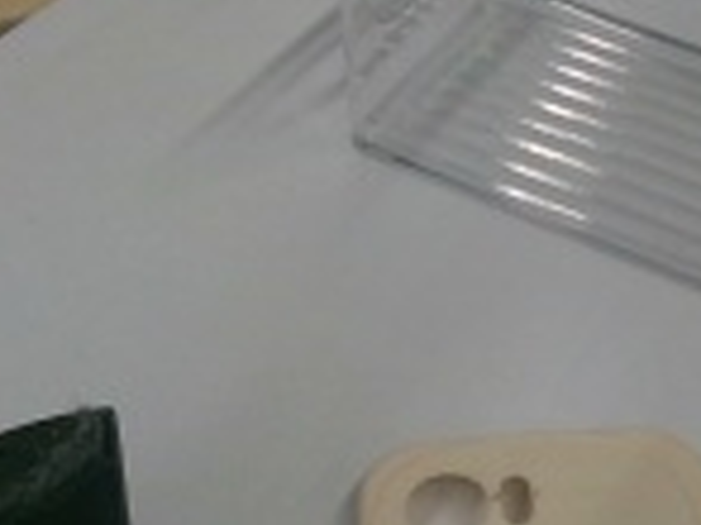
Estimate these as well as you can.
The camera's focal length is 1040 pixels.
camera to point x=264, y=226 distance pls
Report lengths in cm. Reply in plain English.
Roughly 30.2cm from the viewpoint.
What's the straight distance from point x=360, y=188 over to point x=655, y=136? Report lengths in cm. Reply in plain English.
9.3cm
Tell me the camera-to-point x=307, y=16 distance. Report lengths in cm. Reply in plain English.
The camera is 36.6cm from point x=307, y=16.
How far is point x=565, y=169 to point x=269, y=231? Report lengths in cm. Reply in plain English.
~8.9cm
